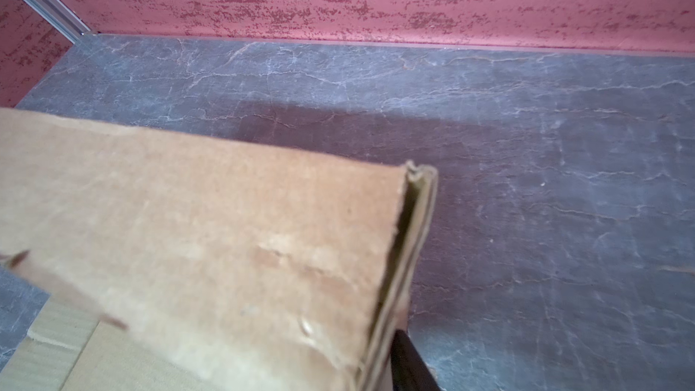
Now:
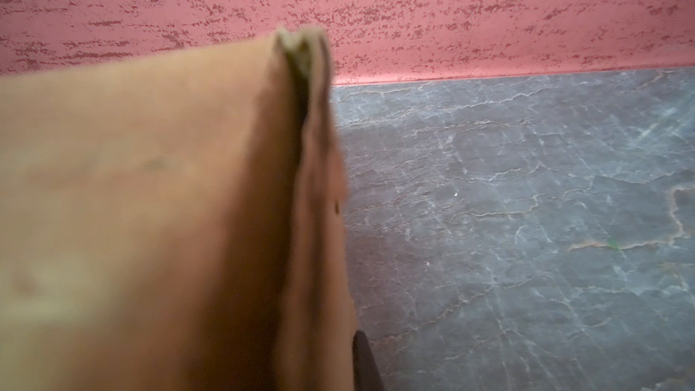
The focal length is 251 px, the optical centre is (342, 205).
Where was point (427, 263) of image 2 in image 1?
[490, 240]
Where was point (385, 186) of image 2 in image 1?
[469, 161]
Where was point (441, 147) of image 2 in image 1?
[543, 132]
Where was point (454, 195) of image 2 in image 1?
[541, 185]
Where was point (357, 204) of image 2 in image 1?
[437, 172]
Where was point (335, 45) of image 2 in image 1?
[453, 1]
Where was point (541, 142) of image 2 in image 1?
[679, 147]
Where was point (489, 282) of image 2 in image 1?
[549, 273]
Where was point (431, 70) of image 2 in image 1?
[562, 37]
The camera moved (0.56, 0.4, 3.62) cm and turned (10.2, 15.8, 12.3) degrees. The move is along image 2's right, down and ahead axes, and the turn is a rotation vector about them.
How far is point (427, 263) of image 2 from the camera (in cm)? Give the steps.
Same point in image 1: (490, 240)
Lens distortion: small
Without the rotation = (490, 240) rotated by (-10.2, -15.8, -12.3) degrees = (419, 257)
Disparity in x = 419 − 427 = -8 px, too small to triangulate
Estimated depth ≈ 17.8 cm
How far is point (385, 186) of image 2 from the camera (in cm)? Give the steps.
Same point in image 1: (469, 161)
Lens distortion: small
Without the rotation = (469, 161) rotated by (-10.2, -15.8, -12.3) degrees = (383, 192)
Disparity in y = 192 − 186 = 6 px, too small to triangulate
Estimated depth ≈ 21.5 cm
